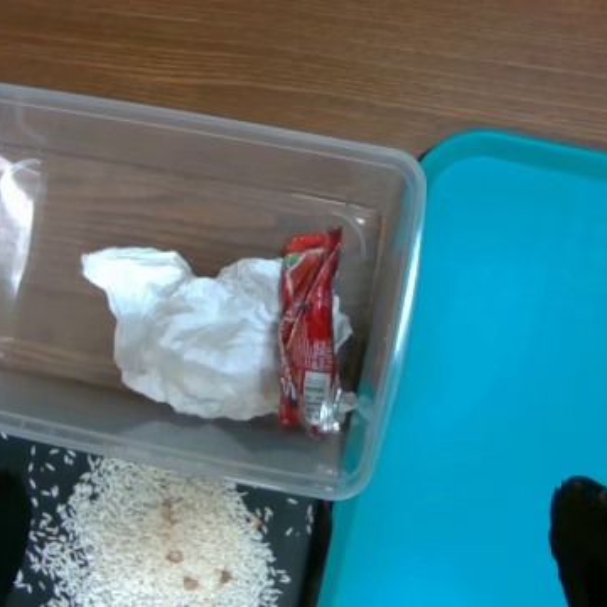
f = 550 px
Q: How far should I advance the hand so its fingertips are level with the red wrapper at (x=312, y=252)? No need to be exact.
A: 27 cm
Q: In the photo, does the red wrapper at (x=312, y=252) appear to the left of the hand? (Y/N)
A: N
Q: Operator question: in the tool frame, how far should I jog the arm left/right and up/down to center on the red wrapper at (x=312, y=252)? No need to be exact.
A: 1 cm to the right, then 6 cm down
